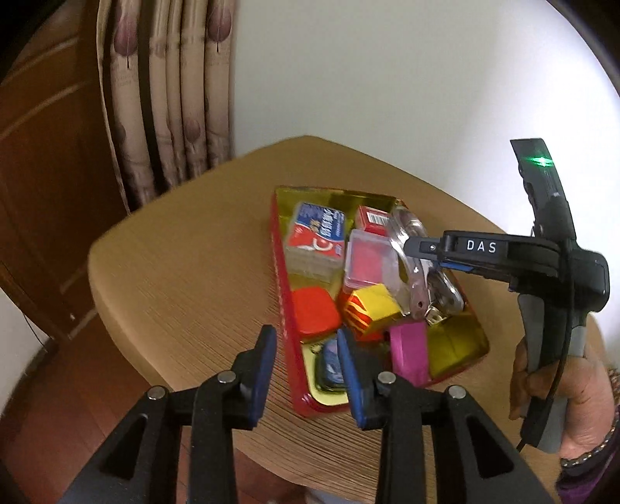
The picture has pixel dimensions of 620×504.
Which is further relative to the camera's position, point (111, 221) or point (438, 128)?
point (111, 221)

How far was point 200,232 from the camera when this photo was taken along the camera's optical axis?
0.276m

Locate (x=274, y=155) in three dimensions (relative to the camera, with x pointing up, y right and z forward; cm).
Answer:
(22.8, -7.0, 45.6)

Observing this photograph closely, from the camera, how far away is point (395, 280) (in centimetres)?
21.6

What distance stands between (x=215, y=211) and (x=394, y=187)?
1.123 feet

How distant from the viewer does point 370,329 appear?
18.5 cm

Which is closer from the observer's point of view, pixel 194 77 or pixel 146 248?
pixel 146 248

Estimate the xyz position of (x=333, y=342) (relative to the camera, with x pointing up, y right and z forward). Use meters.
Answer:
(-0.060, 0.019, 0.177)

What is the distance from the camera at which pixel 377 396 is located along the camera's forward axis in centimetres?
7.2

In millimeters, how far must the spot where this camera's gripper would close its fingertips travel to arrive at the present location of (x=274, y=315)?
96

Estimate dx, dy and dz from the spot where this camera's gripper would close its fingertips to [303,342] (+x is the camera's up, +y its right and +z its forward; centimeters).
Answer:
(-3.1, -0.4, 6.7)

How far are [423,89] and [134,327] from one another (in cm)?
69.2

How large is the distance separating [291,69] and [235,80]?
21.7cm

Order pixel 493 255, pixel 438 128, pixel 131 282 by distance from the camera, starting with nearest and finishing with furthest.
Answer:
pixel 493 255 < pixel 131 282 < pixel 438 128

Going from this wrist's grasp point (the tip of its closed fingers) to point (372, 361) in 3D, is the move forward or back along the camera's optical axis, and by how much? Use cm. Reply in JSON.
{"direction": "back", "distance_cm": 4.3}

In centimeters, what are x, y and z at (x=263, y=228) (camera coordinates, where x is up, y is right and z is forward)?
(4.7, -5.7, 29.8)

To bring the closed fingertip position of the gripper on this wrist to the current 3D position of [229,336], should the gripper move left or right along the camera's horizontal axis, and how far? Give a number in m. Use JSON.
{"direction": "left", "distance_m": 0.070}

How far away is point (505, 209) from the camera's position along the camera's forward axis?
0.449 m

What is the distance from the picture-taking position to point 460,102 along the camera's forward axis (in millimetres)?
372

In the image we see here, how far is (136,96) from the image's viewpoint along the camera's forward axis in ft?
1.234

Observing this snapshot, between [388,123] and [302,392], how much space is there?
1.981ft

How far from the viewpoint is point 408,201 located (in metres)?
0.414

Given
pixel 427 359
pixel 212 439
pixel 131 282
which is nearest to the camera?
pixel 212 439

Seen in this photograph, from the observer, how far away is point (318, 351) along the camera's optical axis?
0.191 m

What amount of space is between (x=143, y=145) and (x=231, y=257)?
1.798 feet

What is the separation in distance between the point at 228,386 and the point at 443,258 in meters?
0.172

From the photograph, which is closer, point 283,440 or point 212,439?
point 212,439
